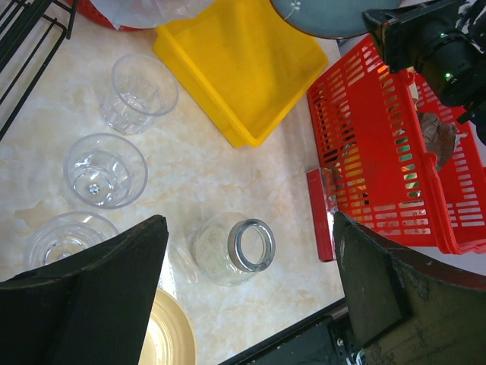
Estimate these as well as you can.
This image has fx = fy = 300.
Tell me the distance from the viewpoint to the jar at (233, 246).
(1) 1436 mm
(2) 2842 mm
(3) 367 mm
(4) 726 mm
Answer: 3
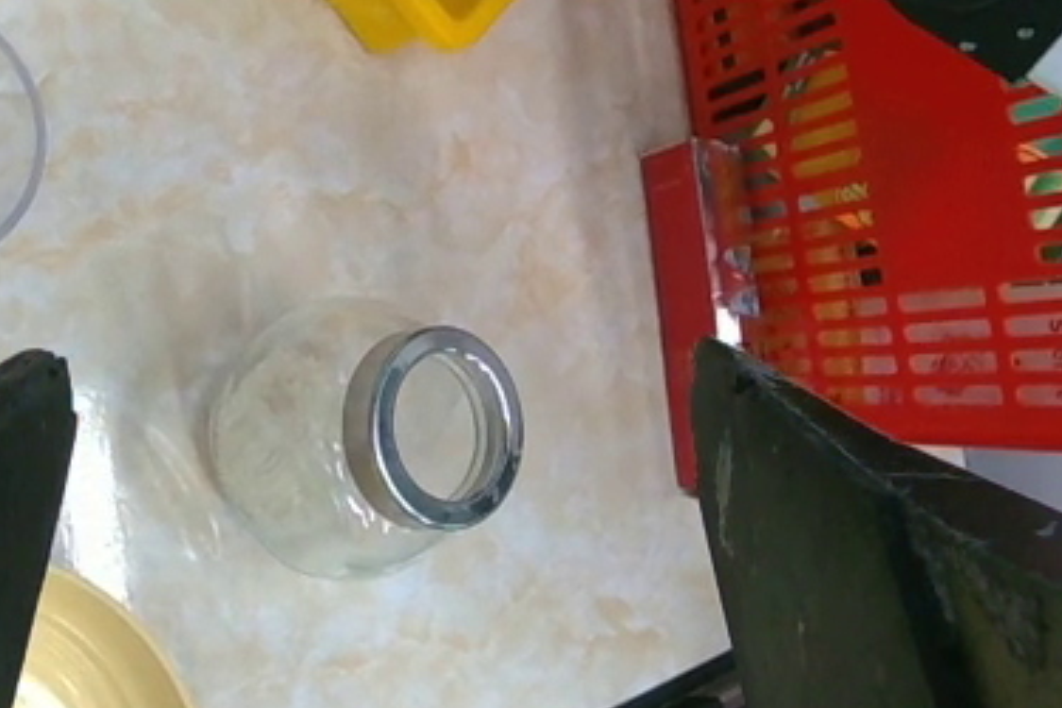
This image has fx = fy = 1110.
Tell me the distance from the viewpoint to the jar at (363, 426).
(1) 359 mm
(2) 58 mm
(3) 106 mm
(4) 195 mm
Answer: 1
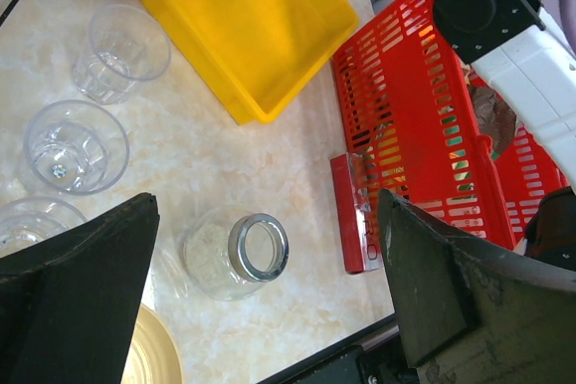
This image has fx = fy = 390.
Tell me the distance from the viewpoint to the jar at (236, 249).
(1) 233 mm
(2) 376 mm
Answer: 2
